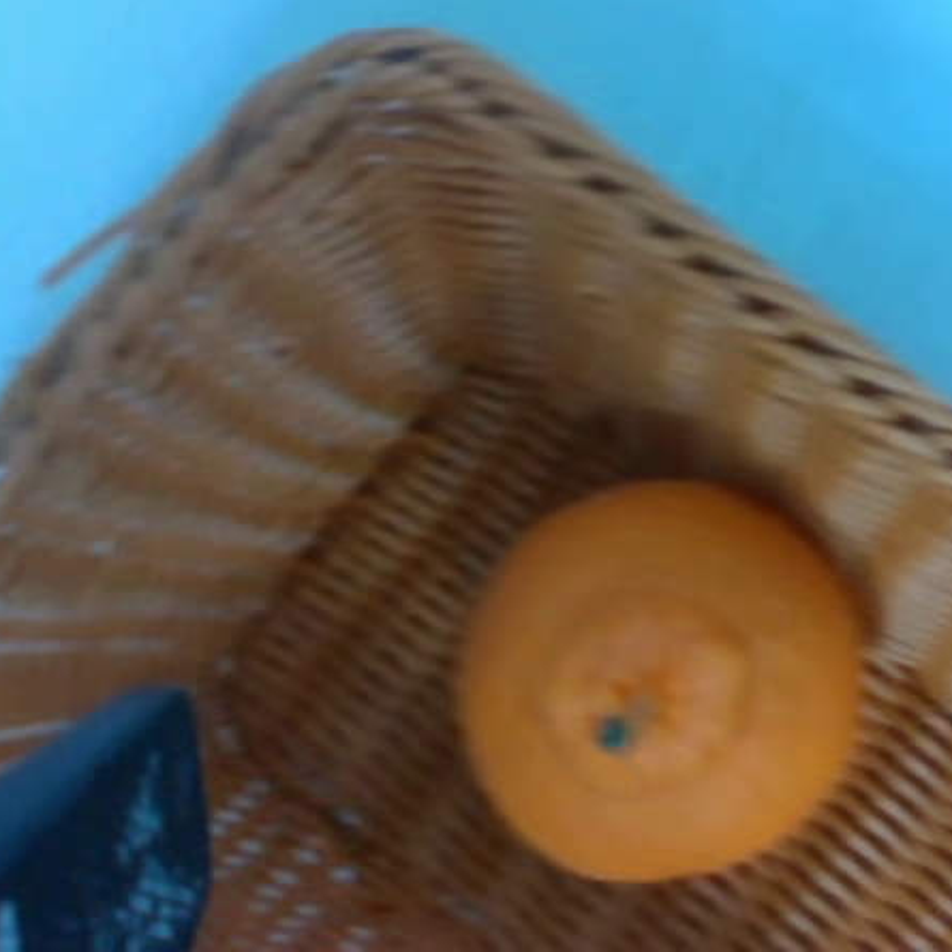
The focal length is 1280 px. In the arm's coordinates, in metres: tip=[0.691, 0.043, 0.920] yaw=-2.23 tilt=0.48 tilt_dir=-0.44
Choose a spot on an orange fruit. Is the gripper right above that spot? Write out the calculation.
Orange fruit: at (657, 689)
Where the gripper would land: (738, 656)
Error right in the picture: about -0.016 m
Error up in the picture: about -0.006 m
Picture right, in the arm's axes = (cos(yaw), sin(yaw)) = (cos(-2.23), sin(-2.23)) = (-0.612, -0.790)
Picture up, in the arm's axes = (-sin(yaw), cos(yaw)) = (0.790, -0.612)
Move = error right * picture right + error up * picture up = -0.016 * (-0.612, -0.790) + (-0.006) * (0.790, -0.612) = (0.005, 0.016) m
Target = tip + move = (0.691, 0.043) + (0.005, 0.016) = (0.696, 0.059) m
Distance to move = sqrt(0.005^2 + 0.016^2) = 0.017 m
Lined up (within 0.02 m)? 0.017 < 0.02, so yes
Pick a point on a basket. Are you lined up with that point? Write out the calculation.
Basket: at (407, 315)
Where the gripper would land: (738, 656)
Error right in the picture: about -0.073 m
Error up in the picture: about 0.073 m
Picture right, in the arm's axes = (cos(yaw), sin(yaw)) = (cos(-2.23), sin(-2.23)) = (-0.612, -0.790)
Picture up, in the arm's axes = (-sin(yaw), cos(yaw)) = (0.790, -0.612)
Move = error right * picture right + error up * picture up = -0.073 * (-0.612, -0.790) + 0.073 * (0.790, -0.612) = (0.102, 0.013) m
Target = tip + move = (0.691, 0.043) + (0.102, 0.013) = (0.793, 0.056) m
Distance to move = sqrt(0.102^2 + 0.013^2) = 0.103 m
Lined up (within 0.02 m)? 0.103 >= 0.02, so no
